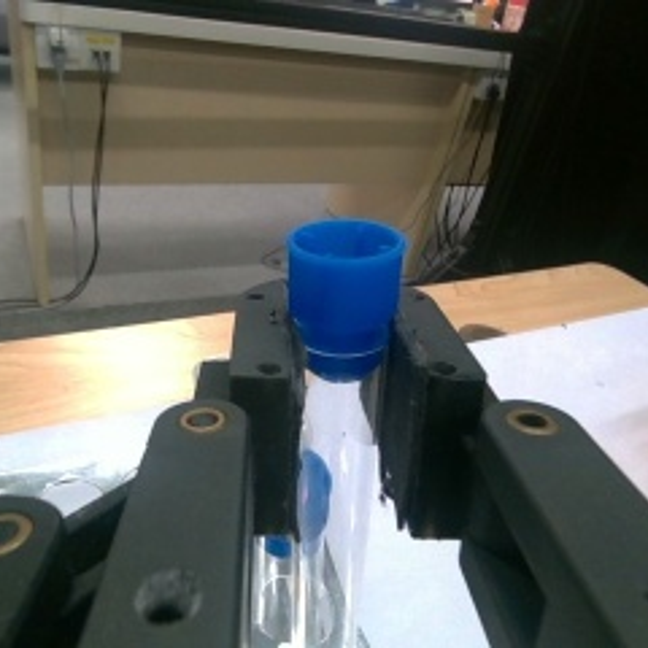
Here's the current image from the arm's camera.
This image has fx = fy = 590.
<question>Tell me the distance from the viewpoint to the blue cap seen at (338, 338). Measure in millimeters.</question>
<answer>95</answer>
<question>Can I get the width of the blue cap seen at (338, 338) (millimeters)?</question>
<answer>18</answer>
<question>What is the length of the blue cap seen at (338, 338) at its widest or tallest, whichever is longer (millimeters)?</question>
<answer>27</answer>
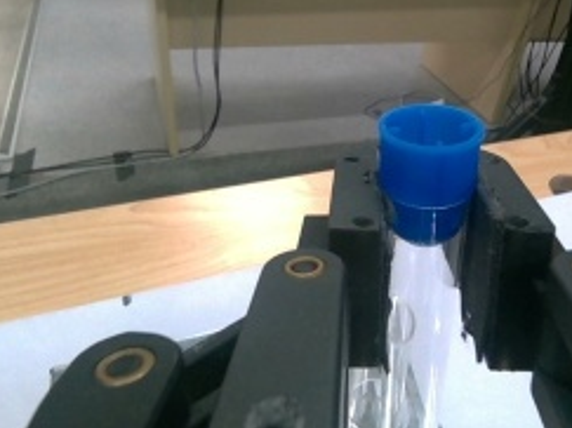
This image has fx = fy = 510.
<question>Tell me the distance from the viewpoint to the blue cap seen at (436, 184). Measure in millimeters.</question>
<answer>91</answer>
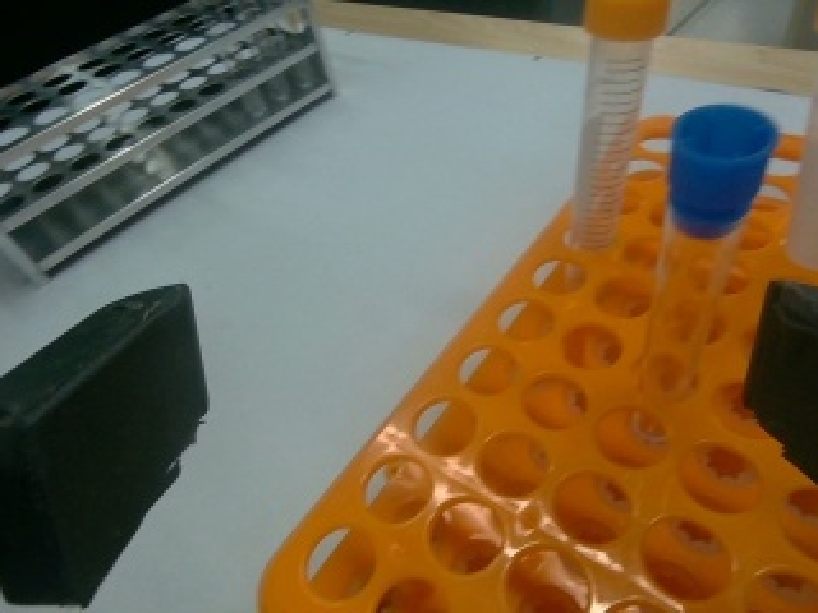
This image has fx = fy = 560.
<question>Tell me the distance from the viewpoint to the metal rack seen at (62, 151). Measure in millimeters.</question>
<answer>326</answer>
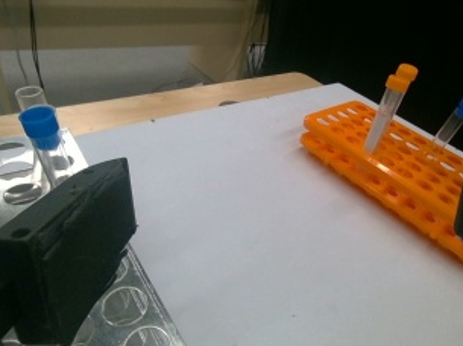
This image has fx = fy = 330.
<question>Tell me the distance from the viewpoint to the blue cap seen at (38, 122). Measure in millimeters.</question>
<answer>162</answer>
